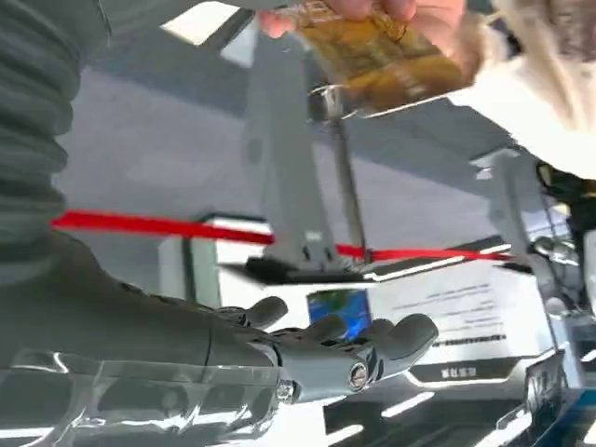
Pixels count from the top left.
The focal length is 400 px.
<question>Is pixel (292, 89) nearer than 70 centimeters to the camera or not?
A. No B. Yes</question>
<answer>A</answer>
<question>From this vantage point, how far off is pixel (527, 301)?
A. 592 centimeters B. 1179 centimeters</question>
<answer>A</answer>
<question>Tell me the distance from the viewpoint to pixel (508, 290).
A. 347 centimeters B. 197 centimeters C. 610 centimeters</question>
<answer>C</answer>
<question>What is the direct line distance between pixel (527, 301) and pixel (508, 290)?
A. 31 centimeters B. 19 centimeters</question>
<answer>A</answer>
